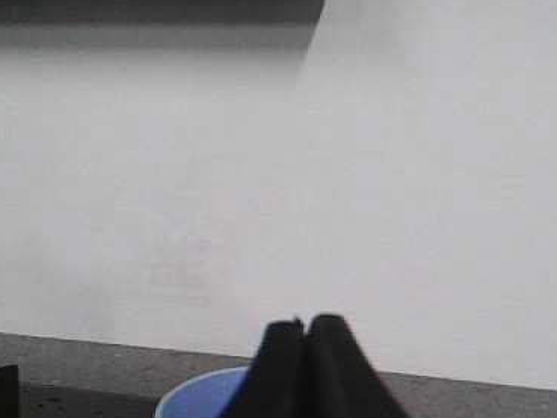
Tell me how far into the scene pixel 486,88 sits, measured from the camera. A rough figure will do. 54 cm or so.
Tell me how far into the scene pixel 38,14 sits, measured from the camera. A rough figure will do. 63 cm or so.
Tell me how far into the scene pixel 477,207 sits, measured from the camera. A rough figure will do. 56 cm or so.
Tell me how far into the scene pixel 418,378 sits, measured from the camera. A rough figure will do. 59 cm or so.
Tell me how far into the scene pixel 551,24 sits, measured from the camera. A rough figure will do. 52 cm or so.
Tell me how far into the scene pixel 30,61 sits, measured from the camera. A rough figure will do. 64 cm or so.
